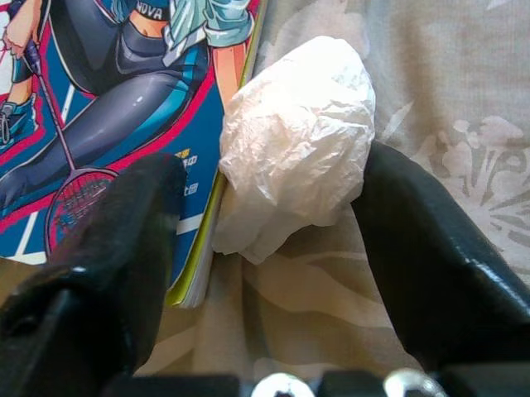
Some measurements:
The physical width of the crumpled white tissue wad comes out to 4.0 centimeters.
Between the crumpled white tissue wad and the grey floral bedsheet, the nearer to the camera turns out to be the crumpled white tissue wad.
